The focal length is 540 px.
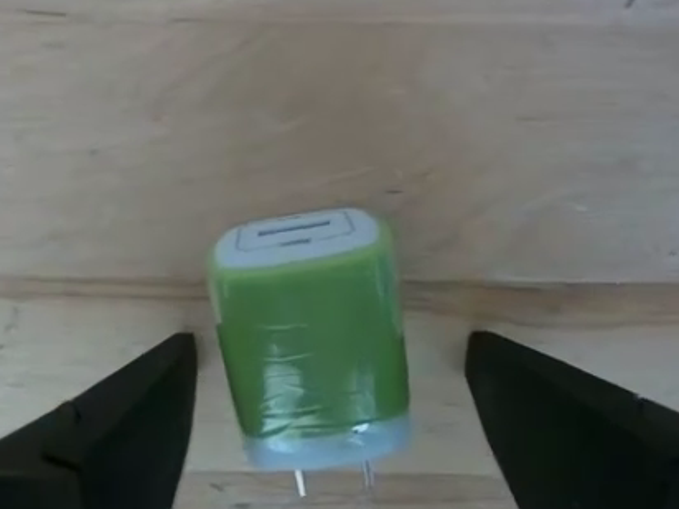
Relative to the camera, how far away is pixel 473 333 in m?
0.11

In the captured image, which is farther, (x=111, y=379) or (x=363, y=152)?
(x=363, y=152)

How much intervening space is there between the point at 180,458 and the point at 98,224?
0.160ft

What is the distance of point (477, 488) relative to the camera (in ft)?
0.42

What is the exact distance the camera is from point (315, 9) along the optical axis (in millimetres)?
94

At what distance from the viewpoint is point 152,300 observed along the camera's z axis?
11.0cm

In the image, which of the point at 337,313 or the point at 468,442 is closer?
the point at 337,313

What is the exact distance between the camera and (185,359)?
9.2cm

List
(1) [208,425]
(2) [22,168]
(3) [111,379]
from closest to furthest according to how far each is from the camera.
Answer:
(3) [111,379] → (2) [22,168] → (1) [208,425]

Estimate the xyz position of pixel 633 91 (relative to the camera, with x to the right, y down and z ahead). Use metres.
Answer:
(0.052, -0.029, 0.101)

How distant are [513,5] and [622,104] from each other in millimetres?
27

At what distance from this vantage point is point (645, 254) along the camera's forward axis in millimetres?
112

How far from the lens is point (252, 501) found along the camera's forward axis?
128 mm

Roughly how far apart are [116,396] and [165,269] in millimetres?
39

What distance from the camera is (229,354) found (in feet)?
0.28

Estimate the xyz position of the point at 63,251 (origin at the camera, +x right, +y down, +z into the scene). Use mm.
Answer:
(-57, -1, 105)

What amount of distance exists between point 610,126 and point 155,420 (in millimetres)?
94

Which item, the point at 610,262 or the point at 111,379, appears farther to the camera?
the point at 610,262

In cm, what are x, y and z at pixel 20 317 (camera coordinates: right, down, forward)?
(-7.0, 1.4, 10.9)

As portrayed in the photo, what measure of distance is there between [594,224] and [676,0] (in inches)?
1.58

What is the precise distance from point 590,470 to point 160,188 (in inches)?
3.33

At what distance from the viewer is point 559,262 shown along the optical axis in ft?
0.37

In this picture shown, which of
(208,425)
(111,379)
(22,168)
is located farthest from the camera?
(208,425)
